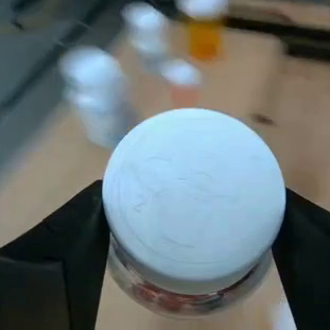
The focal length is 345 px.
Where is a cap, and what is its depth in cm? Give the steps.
Location: (194, 195)
Endpoints: (128, 133), (256, 262)
Apparent span = √((256 − 128)² + (262 − 133)²) = 182 px
Real span ≈ 4.5 cm
Depth = focal length × real span ÷ apparent span = 345 × 4.5 ÷ 182 = 8.5 cm
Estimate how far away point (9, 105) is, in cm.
161.4
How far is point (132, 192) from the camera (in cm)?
8.4
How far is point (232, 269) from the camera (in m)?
0.077
